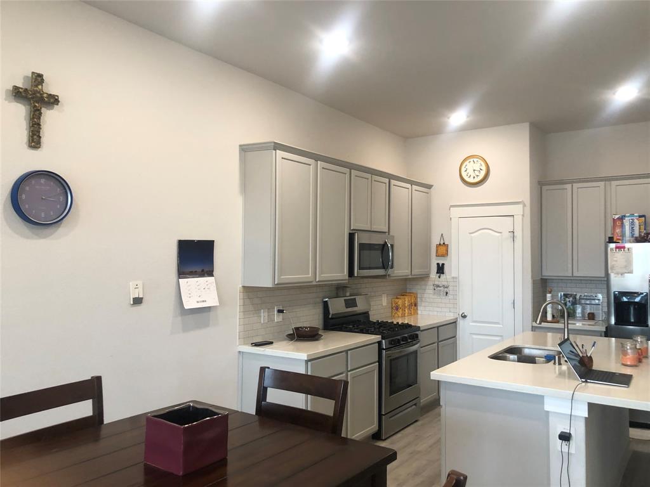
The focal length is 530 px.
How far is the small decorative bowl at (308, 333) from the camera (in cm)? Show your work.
Opposite edges: (292, 332), (320, 332)
True size ≈ 22.8 cm
Size in the image = 320 - 292 = 28 px
Depth = focal length · true size / size in the image = 530 · 22.8 / 28 = 431.6 cm
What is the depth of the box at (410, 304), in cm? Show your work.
Opposite edges: (408, 292), (413, 315)
True size ≈ 29.0 cm
Size in the image = √((413 - 408)² + (315 - 292)²) = 24 px
Depth = focal length · true size / size in the image = 530 · 29.0 / 24 = 640.4 cm
